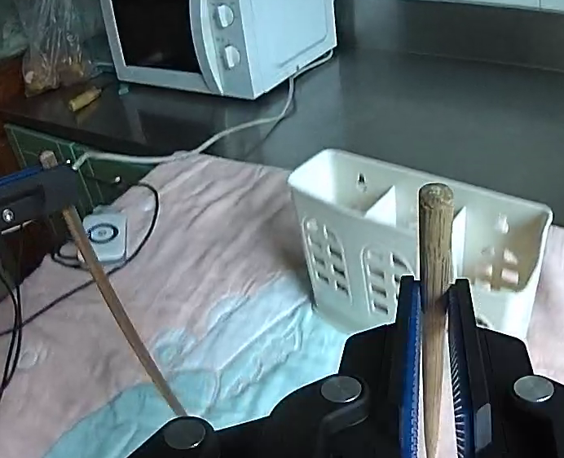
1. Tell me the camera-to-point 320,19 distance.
97.7 centimetres
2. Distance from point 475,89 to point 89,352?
74.8 centimetres
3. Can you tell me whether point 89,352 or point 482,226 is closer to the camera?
point 482,226
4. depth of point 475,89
82.6 centimetres
